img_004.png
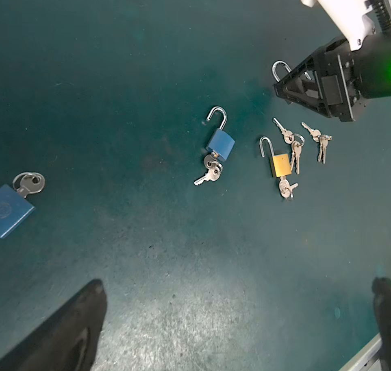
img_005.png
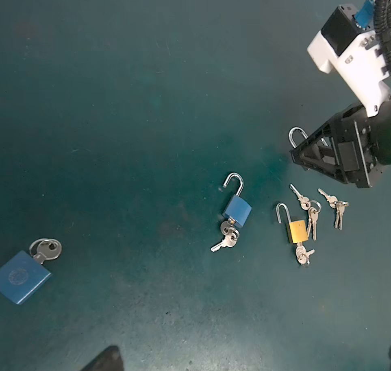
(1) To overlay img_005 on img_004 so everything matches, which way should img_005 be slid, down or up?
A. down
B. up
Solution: B.
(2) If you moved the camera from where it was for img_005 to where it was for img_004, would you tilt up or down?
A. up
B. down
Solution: B.
